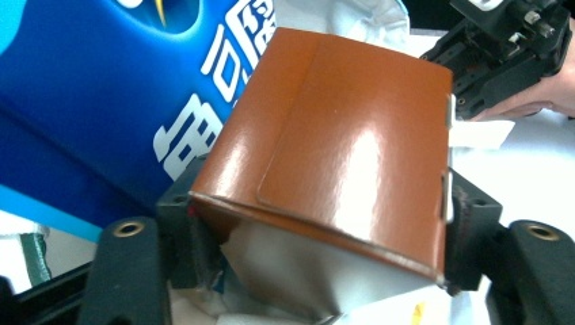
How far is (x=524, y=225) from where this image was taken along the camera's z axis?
2.71 inches

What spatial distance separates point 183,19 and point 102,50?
0.039m

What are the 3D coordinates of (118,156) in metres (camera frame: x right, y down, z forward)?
(-0.050, -0.002, 0.087)

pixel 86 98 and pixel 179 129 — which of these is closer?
pixel 86 98

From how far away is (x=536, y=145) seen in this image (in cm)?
28.2

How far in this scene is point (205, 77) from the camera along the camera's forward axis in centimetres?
11.8

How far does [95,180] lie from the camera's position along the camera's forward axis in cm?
8.6

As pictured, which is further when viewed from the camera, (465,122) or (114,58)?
(465,122)

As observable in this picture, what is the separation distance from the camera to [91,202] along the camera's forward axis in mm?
86

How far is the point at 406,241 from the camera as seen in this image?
61 mm

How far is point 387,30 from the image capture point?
225 millimetres

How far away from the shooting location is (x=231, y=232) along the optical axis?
7.7 centimetres

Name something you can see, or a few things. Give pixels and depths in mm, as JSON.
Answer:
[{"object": "glossy brown carton", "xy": [339, 145], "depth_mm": 70}]

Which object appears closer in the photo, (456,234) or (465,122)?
(456,234)

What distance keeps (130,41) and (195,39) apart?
0.032 metres

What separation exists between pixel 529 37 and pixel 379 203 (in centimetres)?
19.9

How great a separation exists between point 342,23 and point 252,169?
20.8cm

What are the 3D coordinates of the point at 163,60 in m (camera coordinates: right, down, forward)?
(-0.041, -0.034, 0.097)
